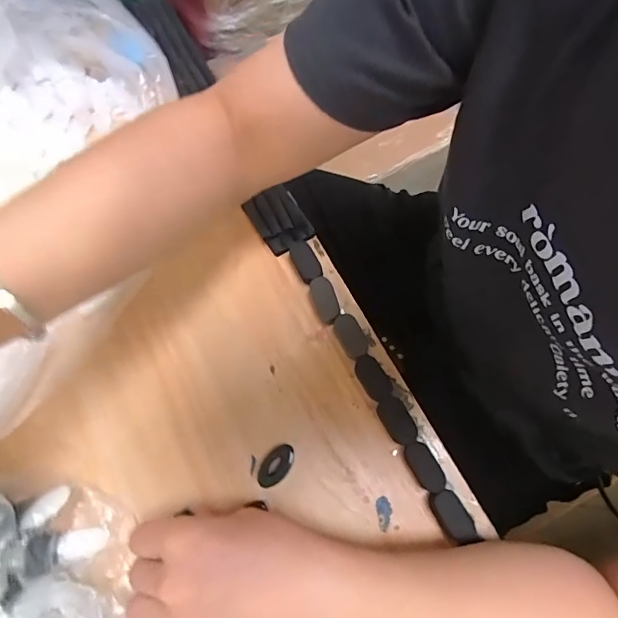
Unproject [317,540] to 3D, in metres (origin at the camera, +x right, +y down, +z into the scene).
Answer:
(0.005, 0.130, 0.244)

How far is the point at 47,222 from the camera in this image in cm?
18.8

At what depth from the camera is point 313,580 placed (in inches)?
8.94

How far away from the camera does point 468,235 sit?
28.8 cm

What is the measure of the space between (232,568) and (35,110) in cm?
45.9

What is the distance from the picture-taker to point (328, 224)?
0.444 meters

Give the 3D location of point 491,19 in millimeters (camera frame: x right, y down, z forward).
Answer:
(83, -130, 188)

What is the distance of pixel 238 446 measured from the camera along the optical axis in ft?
1.113

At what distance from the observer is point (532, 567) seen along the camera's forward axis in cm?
25.4

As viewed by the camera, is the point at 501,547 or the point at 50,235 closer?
the point at 50,235

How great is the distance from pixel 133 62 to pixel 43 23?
0.085 meters

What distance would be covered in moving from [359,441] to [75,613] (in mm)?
205

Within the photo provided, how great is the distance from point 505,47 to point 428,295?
0.294 metres

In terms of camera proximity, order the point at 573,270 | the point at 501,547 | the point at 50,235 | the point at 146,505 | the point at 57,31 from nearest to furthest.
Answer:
the point at 50,235 < the point at 573,270 < the point at 501,547 < the point at 146,505 < the point at 57,31

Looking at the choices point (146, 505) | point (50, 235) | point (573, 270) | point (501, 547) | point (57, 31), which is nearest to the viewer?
point (50, 235)

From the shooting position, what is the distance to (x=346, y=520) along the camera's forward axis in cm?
32.1

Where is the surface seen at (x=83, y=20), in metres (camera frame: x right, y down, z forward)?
(-0.201, -0.259, 0.387)

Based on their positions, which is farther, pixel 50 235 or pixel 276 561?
pixel 276 561

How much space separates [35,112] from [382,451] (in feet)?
1.525

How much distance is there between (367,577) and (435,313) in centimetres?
29.1

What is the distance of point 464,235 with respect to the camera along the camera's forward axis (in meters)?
0.288

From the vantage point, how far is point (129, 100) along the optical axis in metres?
0.428

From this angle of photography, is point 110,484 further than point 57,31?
No
